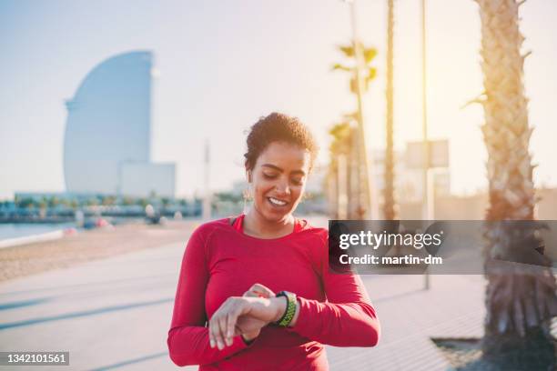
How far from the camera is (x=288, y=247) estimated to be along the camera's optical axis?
4.97 ft

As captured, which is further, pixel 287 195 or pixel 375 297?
pixel 375 297

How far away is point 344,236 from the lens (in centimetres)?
168

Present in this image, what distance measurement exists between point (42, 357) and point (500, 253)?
4.17 meters

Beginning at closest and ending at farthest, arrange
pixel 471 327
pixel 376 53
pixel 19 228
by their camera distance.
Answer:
pixel 471 327 < pixel 376 53 < pixel 19 228

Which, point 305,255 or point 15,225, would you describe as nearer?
point 305,255

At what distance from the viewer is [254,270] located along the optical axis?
4.81 feet

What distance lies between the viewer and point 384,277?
29.7 ft

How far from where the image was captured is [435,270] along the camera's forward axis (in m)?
9.10

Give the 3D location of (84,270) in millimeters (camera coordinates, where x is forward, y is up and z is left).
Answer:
(9711, -1854, 4234)

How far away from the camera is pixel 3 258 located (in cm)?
1230

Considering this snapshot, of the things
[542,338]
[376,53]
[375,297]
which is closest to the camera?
[542,338]

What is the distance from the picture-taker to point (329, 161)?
41.0 m

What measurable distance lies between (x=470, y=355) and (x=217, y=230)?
371 cm

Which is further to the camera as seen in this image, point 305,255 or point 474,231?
point 474,231

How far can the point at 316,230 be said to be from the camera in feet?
5.32

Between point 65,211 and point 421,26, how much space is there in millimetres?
62224

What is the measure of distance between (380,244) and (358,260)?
22.7 inches

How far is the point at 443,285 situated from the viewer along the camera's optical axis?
27.2 ft

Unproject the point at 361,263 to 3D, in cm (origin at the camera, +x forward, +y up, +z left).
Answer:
(206, -36, -39)

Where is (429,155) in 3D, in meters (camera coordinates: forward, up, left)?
(7.92, 0.53, -2.68)

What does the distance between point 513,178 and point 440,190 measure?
4146 centimetres

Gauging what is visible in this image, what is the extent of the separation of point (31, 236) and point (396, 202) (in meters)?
15.3
